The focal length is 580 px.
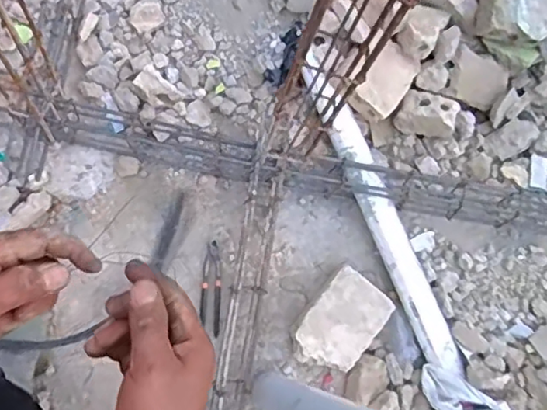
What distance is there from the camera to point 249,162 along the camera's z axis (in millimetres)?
1408

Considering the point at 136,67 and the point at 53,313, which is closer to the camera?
the point at 53,313

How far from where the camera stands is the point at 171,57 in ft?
4.736

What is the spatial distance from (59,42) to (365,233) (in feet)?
2.939

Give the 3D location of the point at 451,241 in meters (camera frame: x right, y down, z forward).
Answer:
(0.444, 0.089, 1.468)

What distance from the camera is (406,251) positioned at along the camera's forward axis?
138.5 centimetres

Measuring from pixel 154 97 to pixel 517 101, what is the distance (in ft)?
2.968

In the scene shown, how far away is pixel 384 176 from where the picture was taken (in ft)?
4.684

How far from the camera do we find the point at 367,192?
1362mm

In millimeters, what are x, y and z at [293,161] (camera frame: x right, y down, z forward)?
(47, -101, 1358)

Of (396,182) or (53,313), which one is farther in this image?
(396,182)

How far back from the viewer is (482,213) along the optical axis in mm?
1465

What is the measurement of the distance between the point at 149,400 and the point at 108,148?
107.2cm

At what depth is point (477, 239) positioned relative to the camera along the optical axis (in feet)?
4.807

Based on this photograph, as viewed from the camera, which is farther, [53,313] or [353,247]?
[353,247]

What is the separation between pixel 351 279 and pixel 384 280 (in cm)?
13.4

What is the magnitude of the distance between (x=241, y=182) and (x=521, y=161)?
2.346 feet

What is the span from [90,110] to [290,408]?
85.5 cm

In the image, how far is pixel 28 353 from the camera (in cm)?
123.2

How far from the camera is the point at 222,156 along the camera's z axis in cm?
140.9

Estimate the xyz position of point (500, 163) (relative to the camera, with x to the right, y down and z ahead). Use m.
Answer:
(0.581, -0.107, 1.500)
